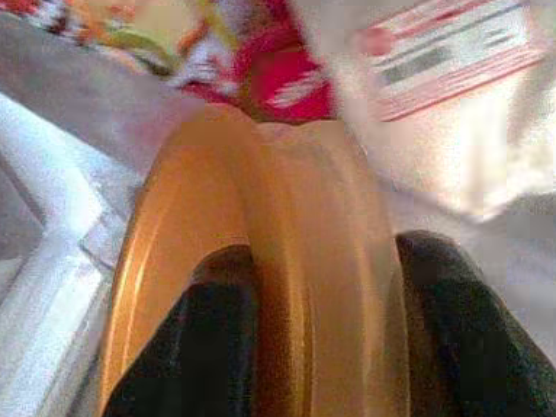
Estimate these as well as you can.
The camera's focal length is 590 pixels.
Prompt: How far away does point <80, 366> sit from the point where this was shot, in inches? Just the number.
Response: 24.5

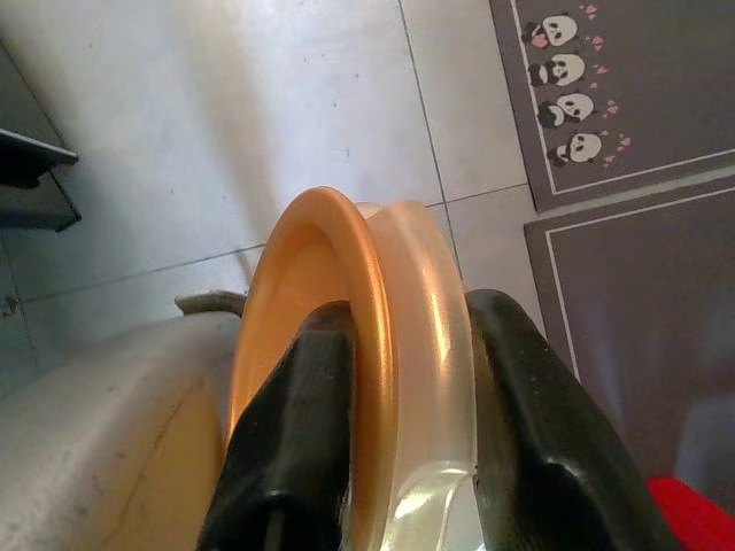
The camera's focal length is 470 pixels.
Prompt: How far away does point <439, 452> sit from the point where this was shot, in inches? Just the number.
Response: 3.0

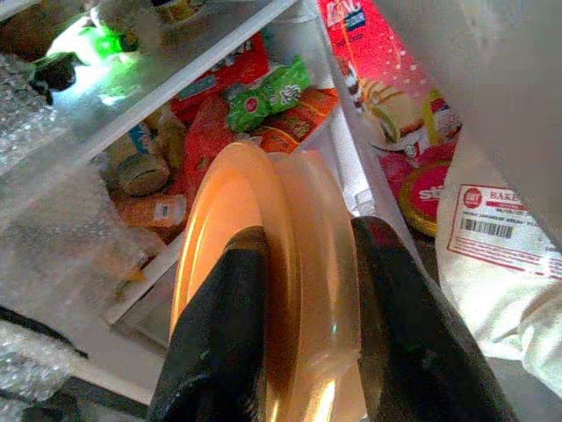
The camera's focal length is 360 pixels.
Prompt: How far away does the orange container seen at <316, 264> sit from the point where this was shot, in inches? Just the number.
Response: 3.1

